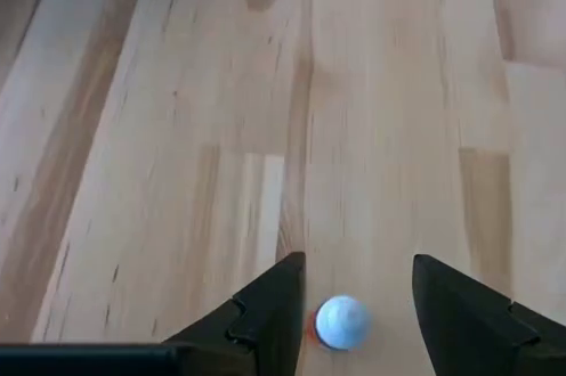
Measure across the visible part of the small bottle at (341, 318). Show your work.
Physical span ≈ 1.9 cm
Edge pixels: (330, 349), (351, 296)
Apparent span = √((351 - 330)² + (349 - 296)²) = 57 px
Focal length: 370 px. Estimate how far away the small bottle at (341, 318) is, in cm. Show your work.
Depth = focal length · physical span / apparent span = 370 · 1.9 / 57 = 12.3 cm
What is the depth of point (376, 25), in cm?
22.7
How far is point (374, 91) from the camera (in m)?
0.209
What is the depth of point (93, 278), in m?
0.147
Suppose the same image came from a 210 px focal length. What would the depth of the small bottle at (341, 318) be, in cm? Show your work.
Depth = focal length · physical span / apparent span = 210 · 1.9 / 57 = 7.0 cm
